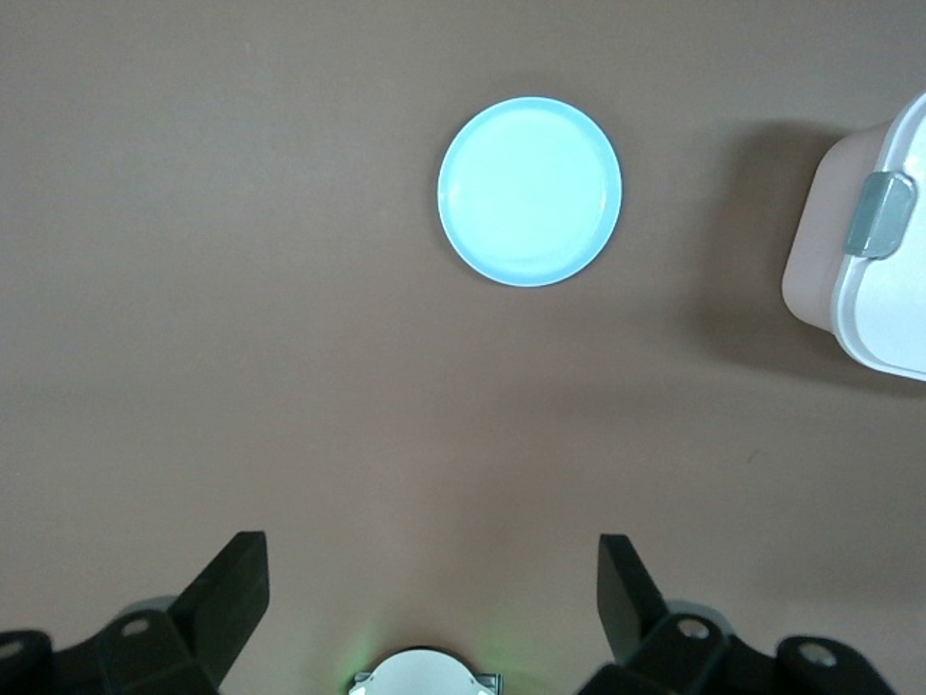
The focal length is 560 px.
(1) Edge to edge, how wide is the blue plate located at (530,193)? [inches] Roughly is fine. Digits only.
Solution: 7
